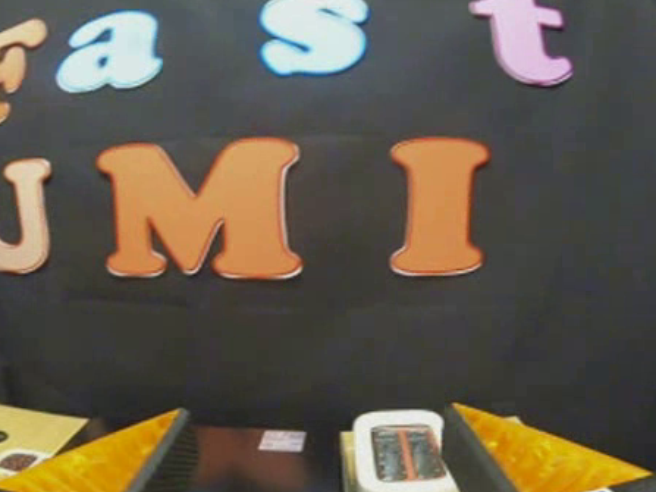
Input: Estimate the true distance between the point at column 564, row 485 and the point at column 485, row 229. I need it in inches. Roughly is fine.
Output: I'd say 32 inches.
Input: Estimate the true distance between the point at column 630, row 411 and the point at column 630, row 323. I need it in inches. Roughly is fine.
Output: I'd say 10 inches.
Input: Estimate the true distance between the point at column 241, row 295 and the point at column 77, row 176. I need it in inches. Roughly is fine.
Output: I'd say 17 inches.
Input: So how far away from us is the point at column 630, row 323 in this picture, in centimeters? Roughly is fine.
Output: About 86 centimeters.
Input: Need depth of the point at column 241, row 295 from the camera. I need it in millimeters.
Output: It's 883 millimeters away.
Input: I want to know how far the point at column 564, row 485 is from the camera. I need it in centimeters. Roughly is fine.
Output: The depth is 9 centimeters.
